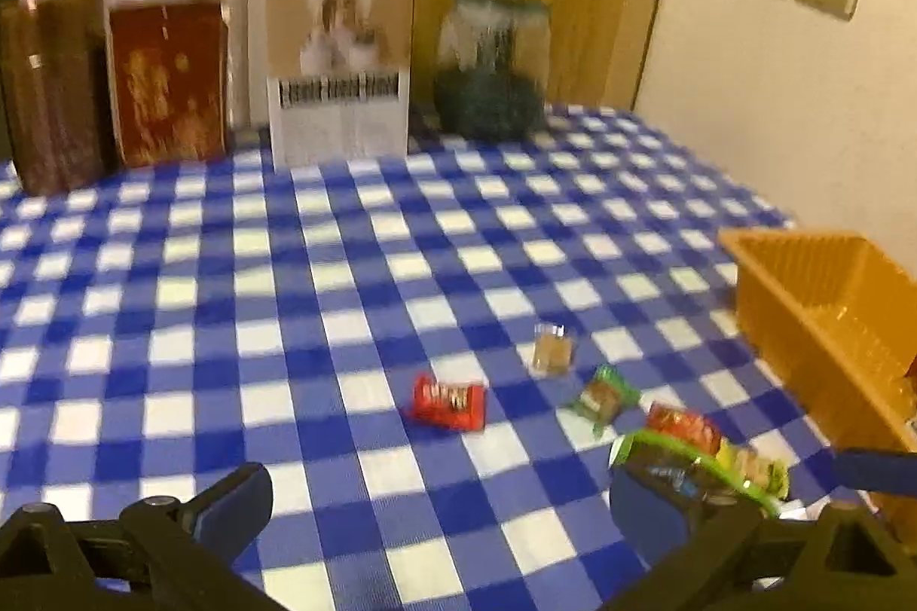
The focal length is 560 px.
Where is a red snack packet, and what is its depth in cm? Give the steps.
Location: (446, 404)
Edge pixels: (413, 397), (484, 410)
Span in the image = √((484 − 413)² + (410 − 397)²) = 72 px
True span ≈ 3.9 cm
Distance = focal length × true span / span in the image = 560 × 3.9 / 72 = 30.3 cm
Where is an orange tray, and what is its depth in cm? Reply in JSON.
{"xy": [835, 316], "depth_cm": 41.3}
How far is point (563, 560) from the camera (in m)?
0.238
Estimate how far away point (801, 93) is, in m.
0.499
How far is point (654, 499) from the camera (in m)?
0.111
